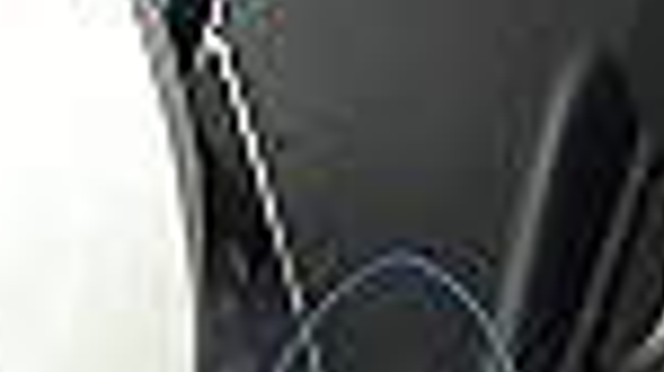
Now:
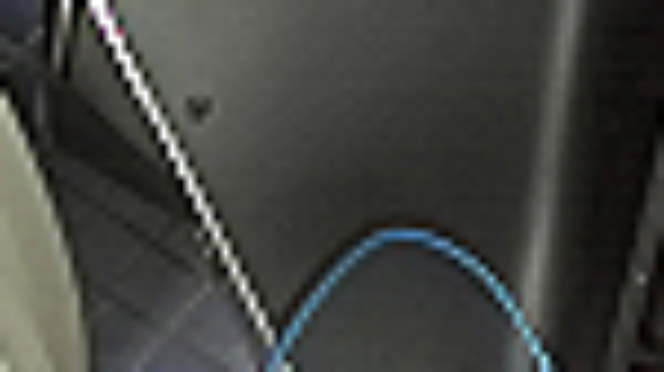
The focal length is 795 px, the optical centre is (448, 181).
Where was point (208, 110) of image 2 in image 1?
[287, 144]
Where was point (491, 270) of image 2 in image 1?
[474, 296]
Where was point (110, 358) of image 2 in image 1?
hidden
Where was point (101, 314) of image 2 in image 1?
hidden
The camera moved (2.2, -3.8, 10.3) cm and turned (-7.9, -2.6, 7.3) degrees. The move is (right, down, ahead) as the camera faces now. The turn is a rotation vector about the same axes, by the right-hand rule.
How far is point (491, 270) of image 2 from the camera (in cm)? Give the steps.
Match in image 1: (474, 296)
Lens distortion: small
Corrected for the turn = (474, 296) rotated by (7.9, 2.6, -7.3) degrees = (517, 180)
Parallax in y = 180 - 270 = -90 px
Pixels from centre = 180 - 181 = -1 px
Depth = (focal length · move down - pixels from centre · move ahead) / parallax = (795 · (-3.8) - (-1) · 10.3) / (-90) = (-3021 - (-10.3)) / (-90) = -3010.7 / (-90) = 33.5 cm
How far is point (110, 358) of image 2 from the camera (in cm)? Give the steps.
Match in image 1: hidden, so can't triangulate
Estimated depth ≈ 61.8 cm
